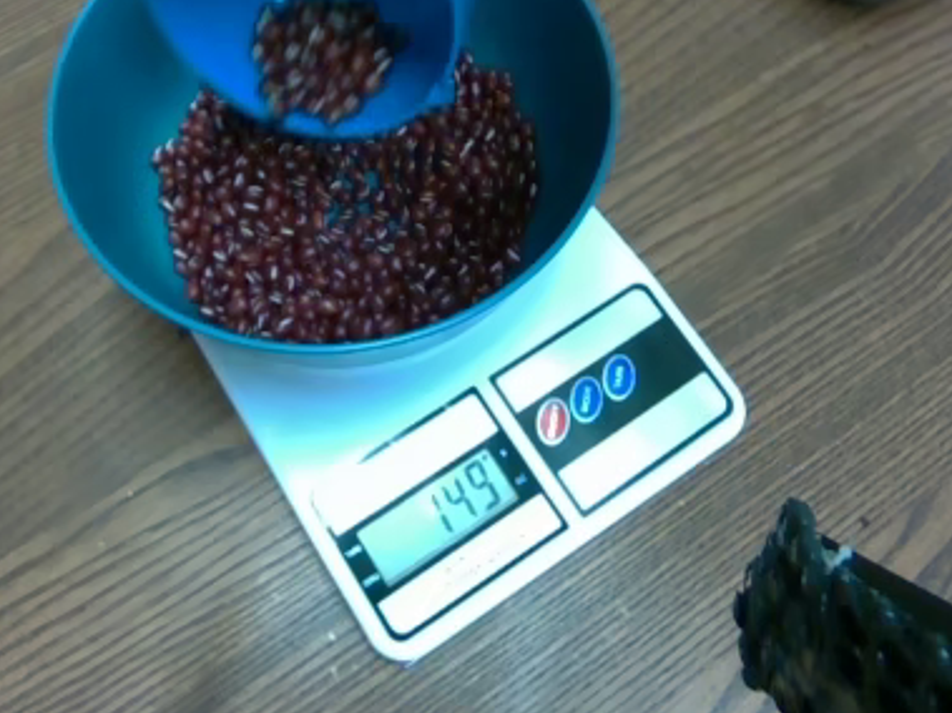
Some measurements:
depth of the bowl at <126, 84>: 0.273 meters
the display at <465, 498> camera depth: 0.272 meters
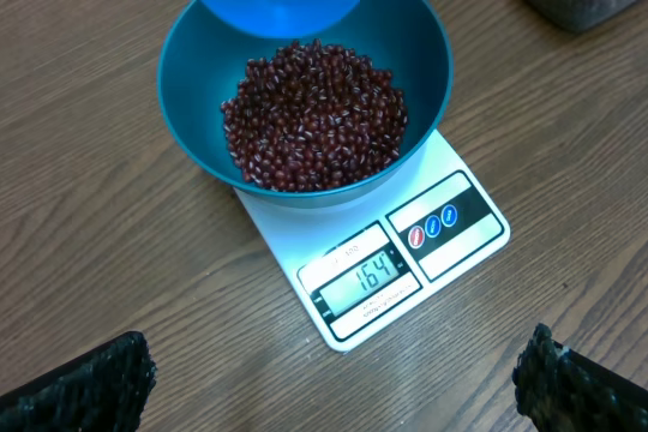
depth of the blue scoop at <270, 18>: 0.270 meters
the bowl at <393, 29> camera depth: 0.264 meters
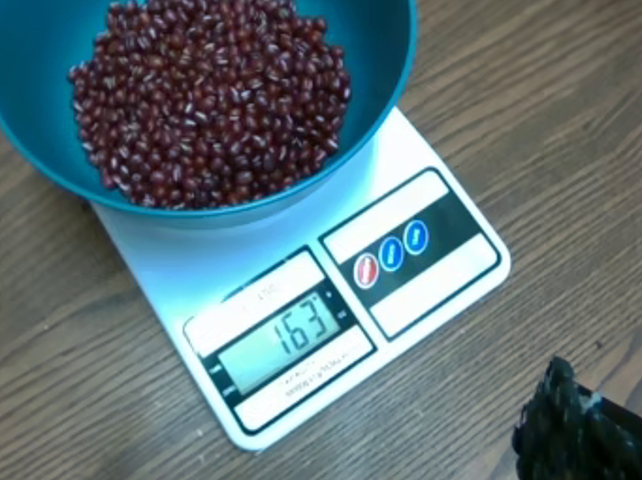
depth of the display at <304, 326>: 0.270 meters
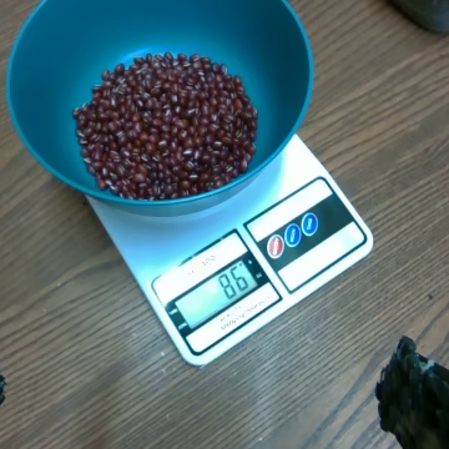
depth of the display at <231, 284>: 0.265 meters
